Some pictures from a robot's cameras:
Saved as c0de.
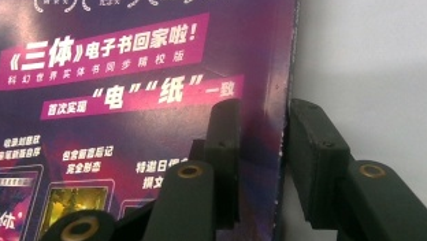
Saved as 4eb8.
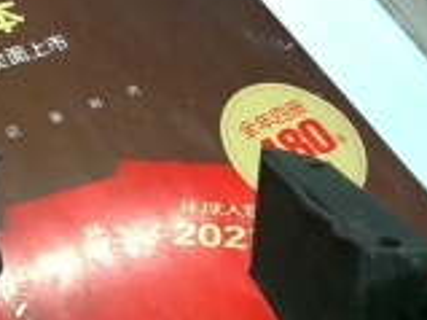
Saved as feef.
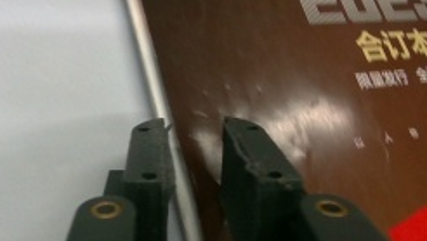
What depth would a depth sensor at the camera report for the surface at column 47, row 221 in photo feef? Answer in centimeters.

about 10.1 centimeters

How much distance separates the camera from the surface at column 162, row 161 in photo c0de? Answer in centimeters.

about 11.1 centimeters

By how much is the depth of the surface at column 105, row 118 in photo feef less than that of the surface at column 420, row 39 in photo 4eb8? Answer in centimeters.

12.6 centimeters

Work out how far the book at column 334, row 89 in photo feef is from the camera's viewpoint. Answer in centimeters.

about 13.7 centimeters

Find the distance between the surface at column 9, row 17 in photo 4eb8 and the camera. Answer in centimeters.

about 16.3 centimeters

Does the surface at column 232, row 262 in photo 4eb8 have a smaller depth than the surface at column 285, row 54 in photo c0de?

no

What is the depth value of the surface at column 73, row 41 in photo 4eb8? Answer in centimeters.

about 16.7 centimeters

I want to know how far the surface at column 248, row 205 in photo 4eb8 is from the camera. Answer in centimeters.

about 16.1 centimeters

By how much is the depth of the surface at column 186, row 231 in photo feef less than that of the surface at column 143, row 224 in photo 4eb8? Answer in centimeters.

5.2 centimeters

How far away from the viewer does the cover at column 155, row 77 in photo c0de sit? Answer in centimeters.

about 12.6 centimeters

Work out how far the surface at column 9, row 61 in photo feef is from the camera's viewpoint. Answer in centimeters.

about 11.1 centimeters

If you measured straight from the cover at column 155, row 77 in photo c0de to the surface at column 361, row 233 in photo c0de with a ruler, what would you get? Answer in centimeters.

about 9.5 centimeters

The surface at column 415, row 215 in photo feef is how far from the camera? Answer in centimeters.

about 12.3 centimeters

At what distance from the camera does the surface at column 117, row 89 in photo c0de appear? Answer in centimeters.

about 13.6 centimeters

